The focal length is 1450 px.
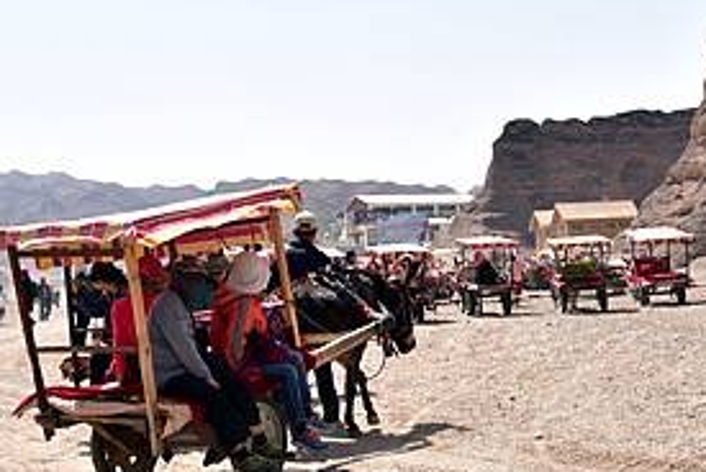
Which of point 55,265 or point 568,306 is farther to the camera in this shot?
point 568,306

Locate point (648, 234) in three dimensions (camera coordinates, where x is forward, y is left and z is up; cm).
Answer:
(3992, -819, 4)

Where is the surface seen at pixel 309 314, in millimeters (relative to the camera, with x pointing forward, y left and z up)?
(14320, 429, -776)

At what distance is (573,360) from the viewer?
65.9 ft

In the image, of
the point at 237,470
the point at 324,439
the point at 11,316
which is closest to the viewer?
the point at 237,470

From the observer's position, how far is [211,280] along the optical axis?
12.4m

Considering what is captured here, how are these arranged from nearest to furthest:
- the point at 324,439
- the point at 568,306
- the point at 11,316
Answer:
the point at 324,439, the point at 568,306, the point at 11,316

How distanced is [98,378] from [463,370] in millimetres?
7977

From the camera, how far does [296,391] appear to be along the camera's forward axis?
11785mm

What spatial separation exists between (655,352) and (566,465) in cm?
997

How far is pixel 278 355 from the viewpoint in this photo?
12012 mm

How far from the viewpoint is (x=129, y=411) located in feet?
35.3

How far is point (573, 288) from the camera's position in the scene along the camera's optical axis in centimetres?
3570

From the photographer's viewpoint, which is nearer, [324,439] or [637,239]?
[324,439]

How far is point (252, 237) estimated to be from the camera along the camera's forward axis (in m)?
12.4

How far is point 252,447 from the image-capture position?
10.8 m

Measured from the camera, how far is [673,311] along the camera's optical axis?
32.5 metres

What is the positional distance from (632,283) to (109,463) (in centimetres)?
2735

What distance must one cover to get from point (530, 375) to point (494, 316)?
17.0 meters

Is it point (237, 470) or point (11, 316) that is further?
point (11, 316)

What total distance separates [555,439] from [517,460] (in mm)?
981

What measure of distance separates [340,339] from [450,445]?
5.53 feet

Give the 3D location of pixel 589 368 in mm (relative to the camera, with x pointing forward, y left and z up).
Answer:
(18635, -3070, -1716)
